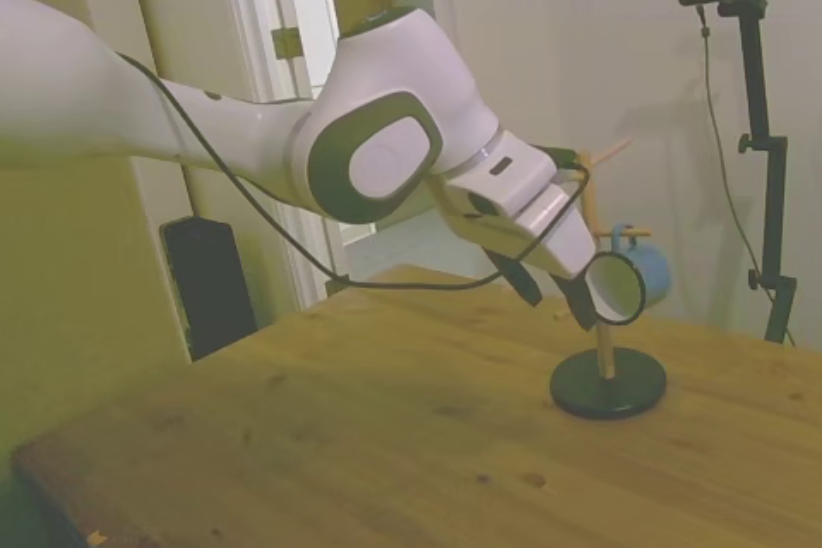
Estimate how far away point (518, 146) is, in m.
0.577
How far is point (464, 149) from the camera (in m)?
0.559
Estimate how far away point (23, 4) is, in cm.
38.0
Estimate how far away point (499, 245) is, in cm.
64.1
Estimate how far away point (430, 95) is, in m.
0.532
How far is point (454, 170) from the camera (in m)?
0.563
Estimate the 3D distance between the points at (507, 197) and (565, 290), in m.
0.131
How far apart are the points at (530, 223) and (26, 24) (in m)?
0.353
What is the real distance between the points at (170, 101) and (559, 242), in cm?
32.3
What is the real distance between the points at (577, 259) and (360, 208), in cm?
18.6
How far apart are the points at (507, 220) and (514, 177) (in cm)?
3.7
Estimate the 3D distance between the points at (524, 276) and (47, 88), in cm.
46.3
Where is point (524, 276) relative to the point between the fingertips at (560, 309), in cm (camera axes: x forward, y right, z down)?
1.9, -3.6, -3.1
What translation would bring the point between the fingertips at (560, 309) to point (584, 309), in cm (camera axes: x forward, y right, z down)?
-5.1, 1.8, -0.9
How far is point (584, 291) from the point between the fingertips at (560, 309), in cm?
6.6
